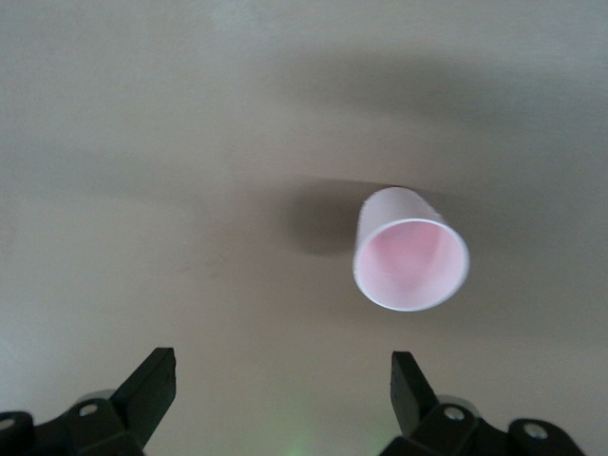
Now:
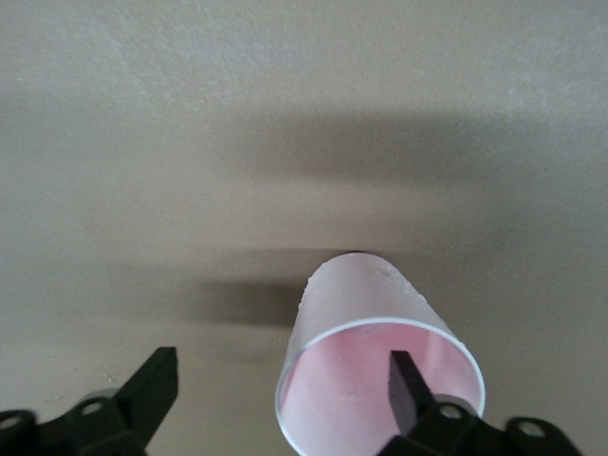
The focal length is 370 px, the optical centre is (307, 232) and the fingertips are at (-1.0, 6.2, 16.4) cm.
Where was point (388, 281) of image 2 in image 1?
[418, 204]
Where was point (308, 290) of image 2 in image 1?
[364, 207]
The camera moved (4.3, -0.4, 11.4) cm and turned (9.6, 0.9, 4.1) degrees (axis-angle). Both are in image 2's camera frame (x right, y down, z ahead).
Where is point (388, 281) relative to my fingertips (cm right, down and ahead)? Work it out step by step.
In image 1: (418, 204)
Lens distortion: small, but the parallax is too slight for a reliable depth
Depth by eye ≈ 16.3 cm
Right of the camera = (x − centre x) × depth / focal length = (388 − 307) × 16.3 / 370 = 3.6 cm
Down from the camera = (y − centre y) × depth / focal length = (281 − 232) × 16.3 / 370 = 2.2 cm
From the fingertips = (right, down, depth) − fingertips = (3.6, 2.2, 16.3) − (-1.0, 6.2, 16.4) = (4.6, -4.0, -0.1) cm
Between the fingers? no
